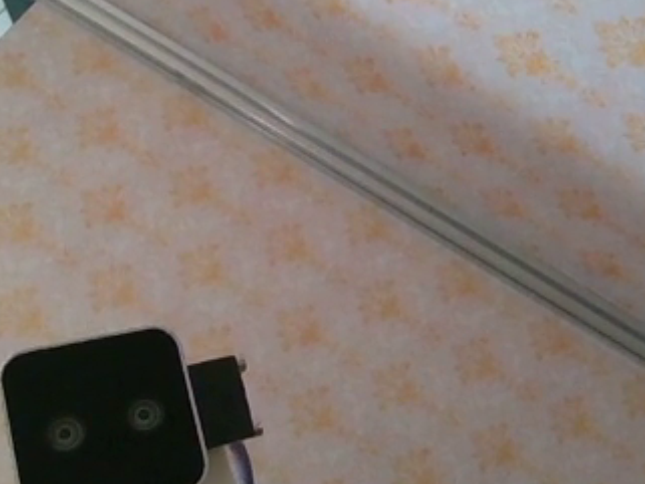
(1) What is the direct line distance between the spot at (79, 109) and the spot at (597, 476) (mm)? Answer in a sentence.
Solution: A string stretched from the spot at (79, 109) to the spot at (597, 476) would measure 699 mm.
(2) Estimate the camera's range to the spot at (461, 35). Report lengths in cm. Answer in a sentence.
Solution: Measured from the camera, the spot at (461, 35) is 65.3 cm away.
